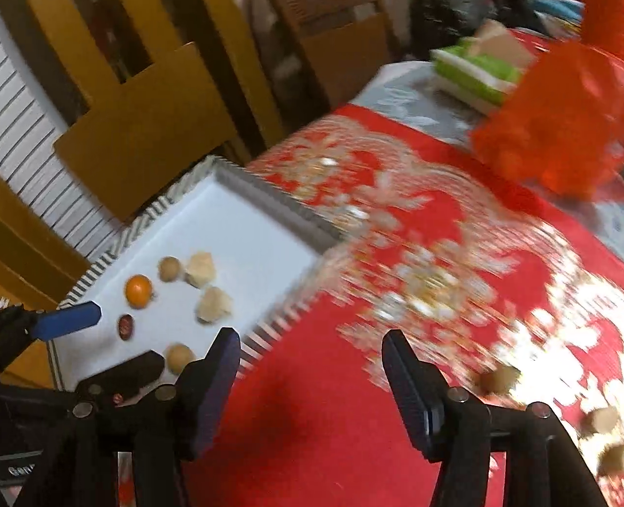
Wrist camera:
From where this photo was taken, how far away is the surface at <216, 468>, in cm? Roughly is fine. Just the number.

19

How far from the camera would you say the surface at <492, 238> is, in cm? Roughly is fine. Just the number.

24

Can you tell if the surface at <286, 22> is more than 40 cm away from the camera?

yes

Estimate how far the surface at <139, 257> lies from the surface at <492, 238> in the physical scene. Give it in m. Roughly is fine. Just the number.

0.39

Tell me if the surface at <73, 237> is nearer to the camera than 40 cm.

no

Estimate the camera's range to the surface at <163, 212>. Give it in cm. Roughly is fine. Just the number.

34

